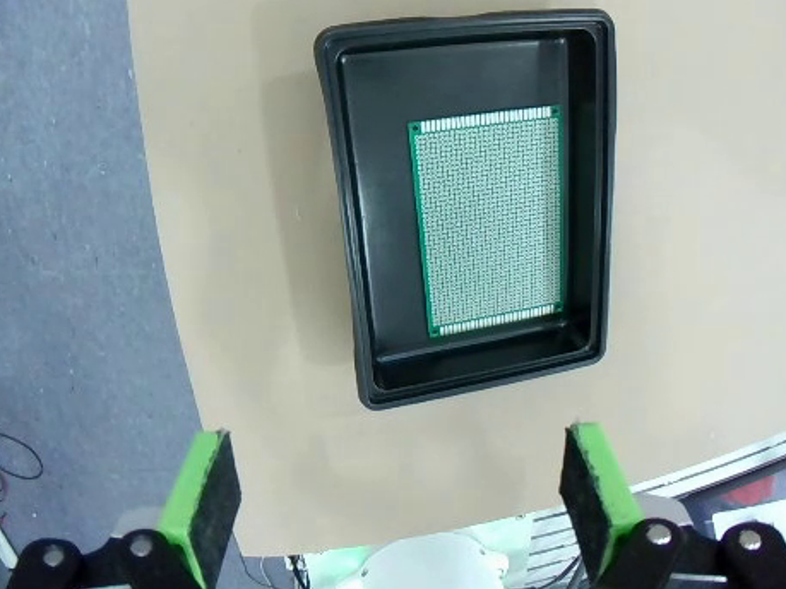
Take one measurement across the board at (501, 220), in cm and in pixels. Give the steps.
Actual size ≈ 8.0 cm
Edges: (419, 229), (563, 214)
Size in pixels = √((563 − 419)² + (229 − 214)²) = 145 px
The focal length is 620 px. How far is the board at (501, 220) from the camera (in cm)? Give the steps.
Depth = focal length × actual size ÷ size in pixels = 620 × 8.0 ÷ 145 = 34.2 cm
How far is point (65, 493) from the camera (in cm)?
136.0
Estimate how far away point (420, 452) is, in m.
0.37
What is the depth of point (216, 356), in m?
0.32
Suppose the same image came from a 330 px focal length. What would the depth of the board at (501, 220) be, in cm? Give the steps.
Depth = focal length × actual size ÷ size in pixels = 330 × 8.0 ÷ 145 = 18.2 cm
